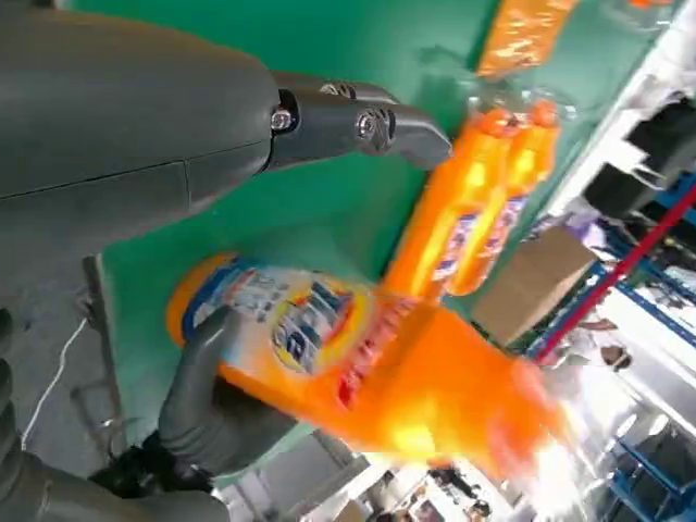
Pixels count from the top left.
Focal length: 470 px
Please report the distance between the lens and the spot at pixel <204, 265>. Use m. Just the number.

0.356

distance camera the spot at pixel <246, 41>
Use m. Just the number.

0.257

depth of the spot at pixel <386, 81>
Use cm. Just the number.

35.4

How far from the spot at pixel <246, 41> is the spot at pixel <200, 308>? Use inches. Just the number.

7.1

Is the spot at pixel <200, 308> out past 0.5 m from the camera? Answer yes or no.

no

